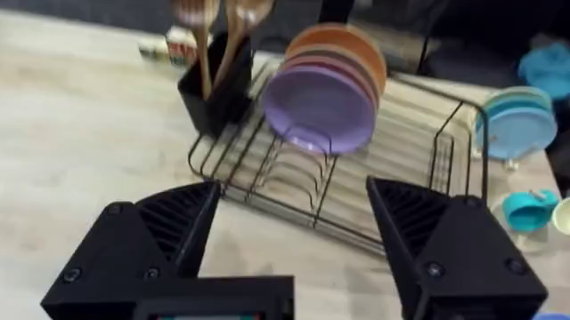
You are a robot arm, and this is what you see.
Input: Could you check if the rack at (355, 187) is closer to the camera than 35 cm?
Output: Nope
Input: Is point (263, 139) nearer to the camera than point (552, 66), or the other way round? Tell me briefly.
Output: Point (263, 139), by the look of it.
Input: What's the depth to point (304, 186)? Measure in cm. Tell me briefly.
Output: Somewhere near 54.3 cm.
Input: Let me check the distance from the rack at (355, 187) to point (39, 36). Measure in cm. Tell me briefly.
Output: Close to 68.7 cm.
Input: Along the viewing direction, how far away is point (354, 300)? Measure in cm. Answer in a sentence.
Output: It's roughly 45.8 cm from the lens.
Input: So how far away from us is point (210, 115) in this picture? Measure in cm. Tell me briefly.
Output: 48.3 cm from the camera.
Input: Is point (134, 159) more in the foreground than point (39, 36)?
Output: Yep
